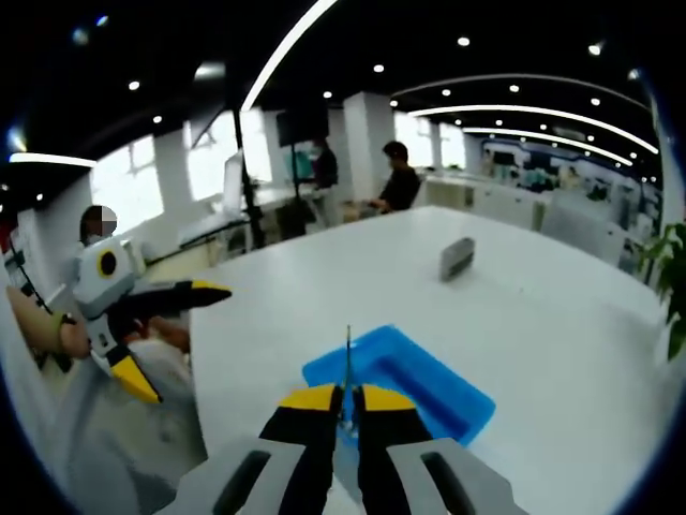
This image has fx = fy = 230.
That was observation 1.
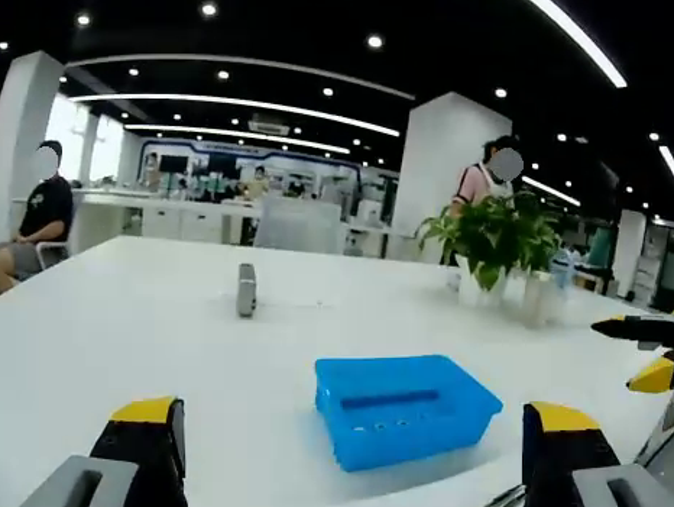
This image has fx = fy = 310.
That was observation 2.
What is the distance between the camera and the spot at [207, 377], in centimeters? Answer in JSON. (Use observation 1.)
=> {"estimate_cm": 26.6}
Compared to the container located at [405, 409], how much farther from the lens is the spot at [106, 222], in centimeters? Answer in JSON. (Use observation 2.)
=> {"estimate_cm": 209.4}
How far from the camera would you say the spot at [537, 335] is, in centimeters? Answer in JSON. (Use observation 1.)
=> {"estimate_cm": 26.7}
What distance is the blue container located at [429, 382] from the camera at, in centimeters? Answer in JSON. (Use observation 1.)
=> {"estimate_cm": 22.2}
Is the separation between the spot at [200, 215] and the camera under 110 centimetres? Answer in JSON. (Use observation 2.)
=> {"estimate": false}
